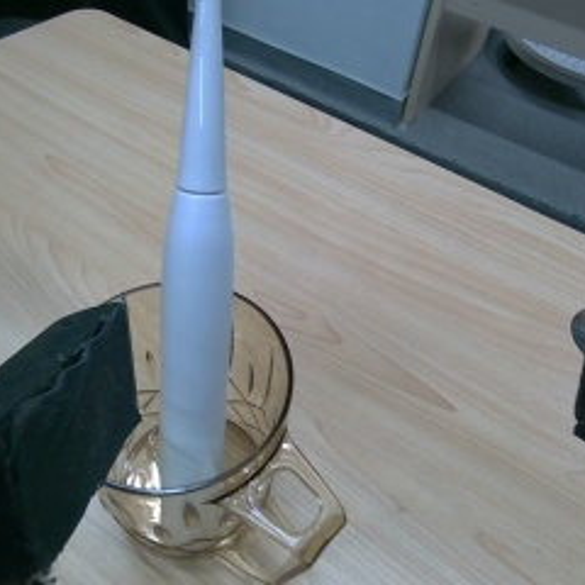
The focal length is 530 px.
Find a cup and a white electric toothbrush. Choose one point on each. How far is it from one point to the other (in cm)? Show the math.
Cup: at (220, 517), depth ≈ 18.9 cm
White electric toothbrush: at (198, 235), depth ≈ 16.1 cm
Offset in the image plane ≈ 9.8 cm
Depth offset = 18.9 - 16.1 = 2.8 cm
Distance = sqrt(offset in the image plane^2 + depth offset^2) = sqrt(9.8^2 + 2.8^2) = 10.2 cm
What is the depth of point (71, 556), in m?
0.223
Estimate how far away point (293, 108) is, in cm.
44.5
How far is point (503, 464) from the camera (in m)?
0.268
